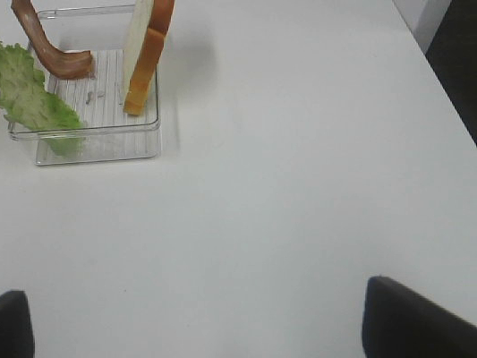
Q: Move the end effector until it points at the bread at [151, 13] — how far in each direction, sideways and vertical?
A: To point right at the bread at [151, 13], I need to shift 2.6 cm left and 8.2 cm up.
